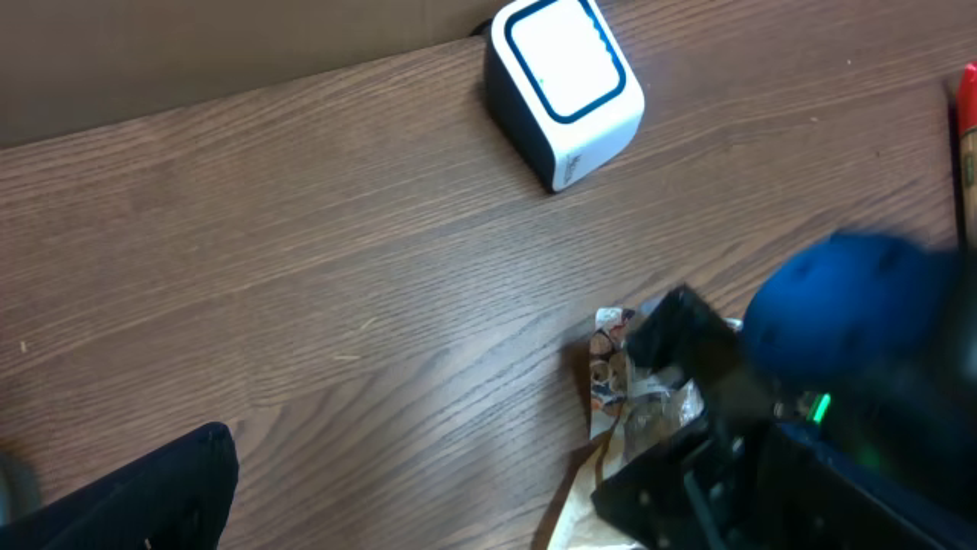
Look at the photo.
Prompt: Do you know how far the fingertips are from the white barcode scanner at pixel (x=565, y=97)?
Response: I estimate 30.8 centimeters.

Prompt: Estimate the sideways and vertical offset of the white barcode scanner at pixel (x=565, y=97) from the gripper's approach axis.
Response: The gripper should go 5.3 centimeters to the right and 3.2 centimeters up.

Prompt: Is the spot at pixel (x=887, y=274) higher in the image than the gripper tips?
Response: Yes.

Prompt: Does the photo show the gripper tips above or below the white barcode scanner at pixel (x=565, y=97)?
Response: In the photo, the gripper tips are below the white barcode scanner at pixel (x=565, y=97).

